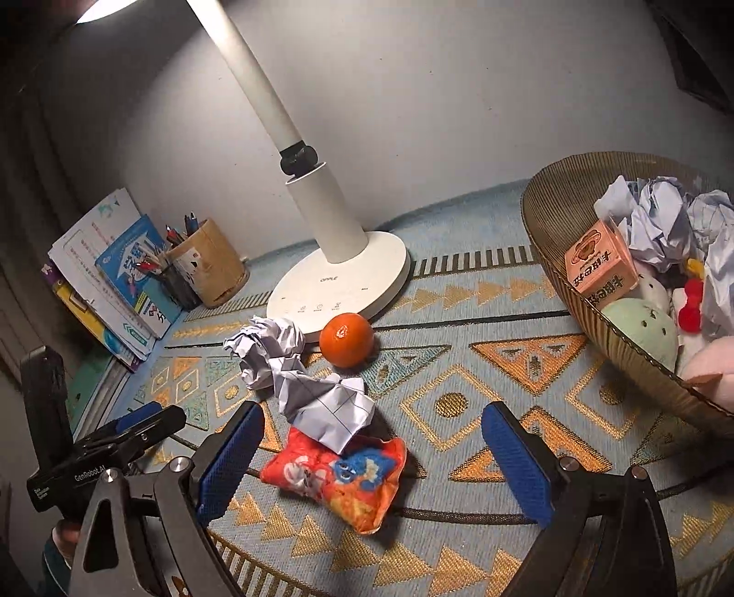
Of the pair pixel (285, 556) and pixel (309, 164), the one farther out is pixel (309, 164).
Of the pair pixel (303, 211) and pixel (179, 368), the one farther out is pixel (179, 368).
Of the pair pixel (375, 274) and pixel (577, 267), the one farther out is pixel (375, 274).
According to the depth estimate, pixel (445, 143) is 9.6 inches from the camera.
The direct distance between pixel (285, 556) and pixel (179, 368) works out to 12.2 inches.
